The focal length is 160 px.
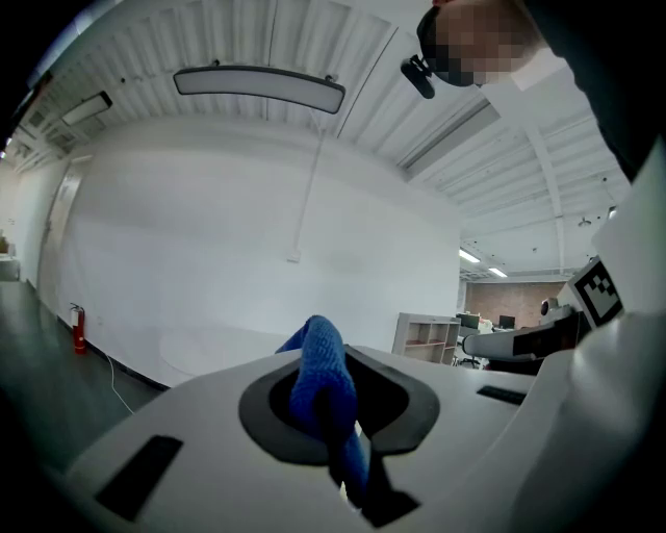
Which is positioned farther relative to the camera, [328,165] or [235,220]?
[328,165]

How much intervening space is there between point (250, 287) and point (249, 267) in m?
0.144

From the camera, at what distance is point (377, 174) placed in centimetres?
138.9

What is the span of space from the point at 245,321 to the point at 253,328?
76 mm

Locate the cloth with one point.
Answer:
[321,376]

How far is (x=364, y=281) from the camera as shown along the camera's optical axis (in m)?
1.257

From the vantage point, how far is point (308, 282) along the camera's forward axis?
1.126 meters

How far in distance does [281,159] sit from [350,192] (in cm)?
64.7

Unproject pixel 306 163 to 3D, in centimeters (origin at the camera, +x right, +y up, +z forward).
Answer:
(-21.7, 89.6, 118.8)

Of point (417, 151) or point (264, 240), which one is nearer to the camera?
point (264, 240)

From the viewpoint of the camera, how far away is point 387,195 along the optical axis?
1.401 m

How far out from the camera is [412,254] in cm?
143.2

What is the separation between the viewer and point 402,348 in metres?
1.198

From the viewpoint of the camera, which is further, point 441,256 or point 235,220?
point 441,256

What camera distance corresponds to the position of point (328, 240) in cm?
119.3

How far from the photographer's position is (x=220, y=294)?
0.937 m

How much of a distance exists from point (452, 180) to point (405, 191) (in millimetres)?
657

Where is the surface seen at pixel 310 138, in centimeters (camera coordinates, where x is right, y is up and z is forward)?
(-19.9, 121.3, 121.5)
